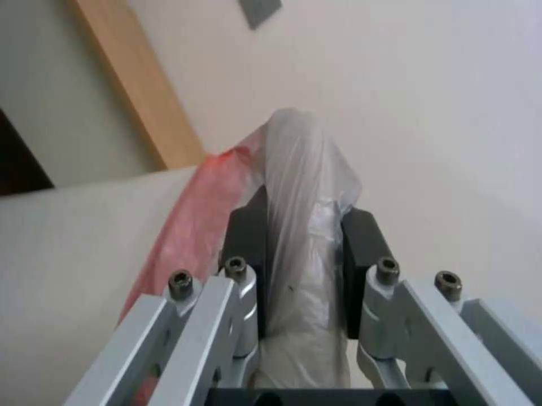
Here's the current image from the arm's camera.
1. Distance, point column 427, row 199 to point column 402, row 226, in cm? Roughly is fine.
Around 10 cm.
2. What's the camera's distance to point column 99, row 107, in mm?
About 399 mm.
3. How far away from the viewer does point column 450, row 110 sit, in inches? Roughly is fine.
I'd estimate 31 in.
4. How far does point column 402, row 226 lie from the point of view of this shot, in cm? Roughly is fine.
It's roughly 89 cm from the lens.
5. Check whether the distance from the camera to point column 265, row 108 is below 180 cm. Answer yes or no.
yes
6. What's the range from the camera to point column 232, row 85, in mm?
Somewhere near 735 mm.
